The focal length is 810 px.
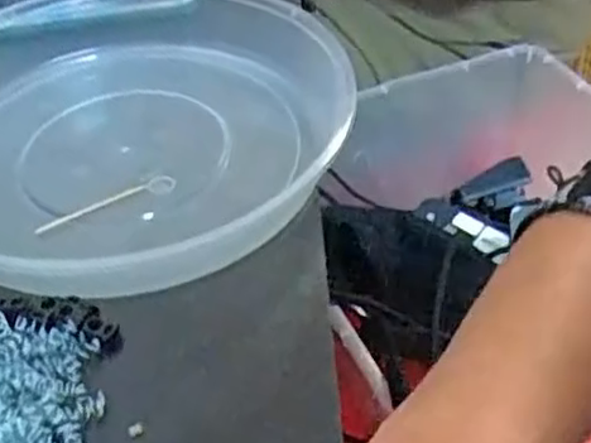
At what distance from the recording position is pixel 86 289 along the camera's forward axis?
1.121 ft

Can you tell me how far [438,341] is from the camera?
521mm

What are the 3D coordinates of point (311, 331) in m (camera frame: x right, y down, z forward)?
(0.007, 0.046, 0.336)

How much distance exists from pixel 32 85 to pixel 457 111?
1.432ft

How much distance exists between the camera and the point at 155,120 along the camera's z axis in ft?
1.444

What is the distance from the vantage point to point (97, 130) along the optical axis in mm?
429

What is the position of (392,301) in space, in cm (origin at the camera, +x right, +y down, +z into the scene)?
(6.4, 5.3, 54.0)

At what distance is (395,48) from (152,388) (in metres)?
0.617

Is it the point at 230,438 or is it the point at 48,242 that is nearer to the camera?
the point at 230,438

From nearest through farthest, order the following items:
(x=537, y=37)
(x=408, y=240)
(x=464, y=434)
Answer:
1. (x=464, y=434)
2. (x=408, y=240)
3. (x=537, y=37)

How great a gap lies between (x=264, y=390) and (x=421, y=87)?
0.470m

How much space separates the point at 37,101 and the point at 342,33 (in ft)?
1.561

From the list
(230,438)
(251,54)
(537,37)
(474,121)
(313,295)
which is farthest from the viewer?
(537,37)

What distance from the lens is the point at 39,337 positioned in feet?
1.056

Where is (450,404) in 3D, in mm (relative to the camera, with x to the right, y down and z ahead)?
(39, 46, 204)

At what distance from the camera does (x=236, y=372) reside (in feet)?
1.060

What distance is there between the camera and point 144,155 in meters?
0.416

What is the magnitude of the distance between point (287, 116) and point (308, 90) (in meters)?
0.018

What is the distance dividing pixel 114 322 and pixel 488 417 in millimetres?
182

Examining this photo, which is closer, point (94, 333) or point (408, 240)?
point (94, 333)

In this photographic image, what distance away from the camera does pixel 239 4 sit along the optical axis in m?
0.473

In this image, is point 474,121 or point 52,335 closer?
point 52,335

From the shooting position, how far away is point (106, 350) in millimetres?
323
